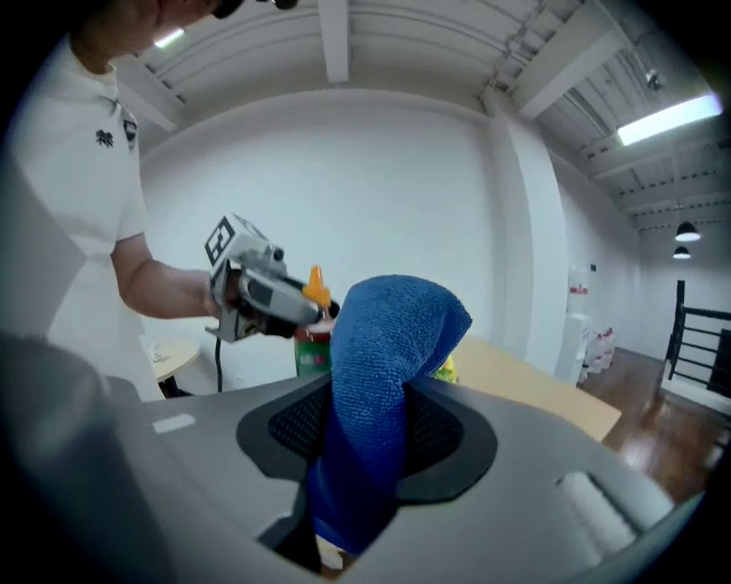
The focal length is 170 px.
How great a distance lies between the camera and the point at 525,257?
0.93 meters

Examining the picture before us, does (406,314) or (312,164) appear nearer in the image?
(406,314)

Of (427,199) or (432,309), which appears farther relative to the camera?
(427,199)

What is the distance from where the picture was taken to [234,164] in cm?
93.8

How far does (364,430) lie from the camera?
0.08 metres

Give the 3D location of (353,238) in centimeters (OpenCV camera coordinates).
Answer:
(-8.5, -31.0, 102.6)

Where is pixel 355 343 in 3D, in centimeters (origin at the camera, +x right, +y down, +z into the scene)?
(-0.7, 3.1, 9.4)

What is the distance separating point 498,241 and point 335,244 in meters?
1.20

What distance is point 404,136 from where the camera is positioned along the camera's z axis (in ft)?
3.30

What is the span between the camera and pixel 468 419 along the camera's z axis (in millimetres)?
51

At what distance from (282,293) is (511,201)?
5.203 ft

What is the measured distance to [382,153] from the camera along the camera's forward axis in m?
1.00

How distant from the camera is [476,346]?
922mm

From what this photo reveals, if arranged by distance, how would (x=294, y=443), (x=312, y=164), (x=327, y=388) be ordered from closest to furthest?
1. (x=294, y=443)
2. (x=327, y=388)
3. (x=312, y=164)

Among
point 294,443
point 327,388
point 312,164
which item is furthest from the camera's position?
point 312,164

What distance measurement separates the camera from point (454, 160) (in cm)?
103.7

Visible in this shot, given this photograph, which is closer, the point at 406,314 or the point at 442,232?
the point at 406,314

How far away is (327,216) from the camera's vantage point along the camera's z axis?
3.303ft

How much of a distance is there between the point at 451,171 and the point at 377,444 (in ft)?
4.87

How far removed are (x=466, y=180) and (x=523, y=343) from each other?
1243 mm

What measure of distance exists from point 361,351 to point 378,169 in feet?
4.08

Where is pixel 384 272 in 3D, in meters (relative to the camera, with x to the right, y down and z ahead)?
(0.104, -0.109, 1.050)

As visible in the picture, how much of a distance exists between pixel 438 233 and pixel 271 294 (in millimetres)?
1130
